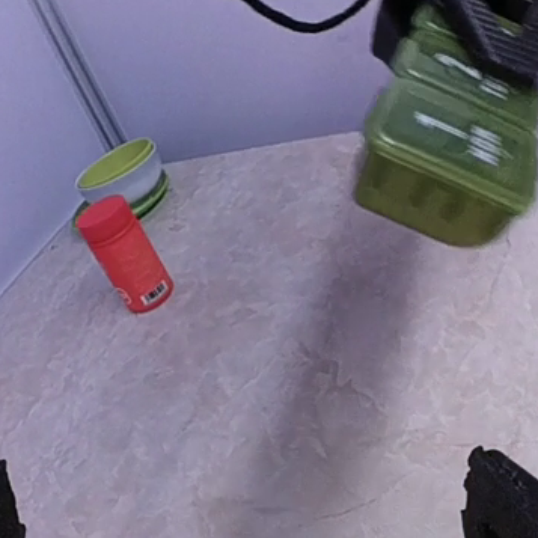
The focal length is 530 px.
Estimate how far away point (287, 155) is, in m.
0.675
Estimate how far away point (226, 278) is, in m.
0.507
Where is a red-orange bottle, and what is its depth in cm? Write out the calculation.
Location: (119, 243)
Edges: (95, 203), (157, 305)
Size in pixels = sqrt((157 - 95)^2 + (305 - 203)^2) = 119 px
Real size ≈ 11.4 cm
Distance from the camera = focal length * real size / size in pixels = 530 * 11.4 / 119 = 50.8 cm
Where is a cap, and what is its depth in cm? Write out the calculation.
Location: (109, 216)
Edges: (82, 233), (129, 206)
Size in pixels = sqrt((129 - 82)^2 + (233 - 206)^2) = 54 px
Real size ≈ 4.9 cm
Distance from the camera = focal length * real size / size in pixels = 530 * 4.9 / 54 = 48.1 cm
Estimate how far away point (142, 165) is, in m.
0.661
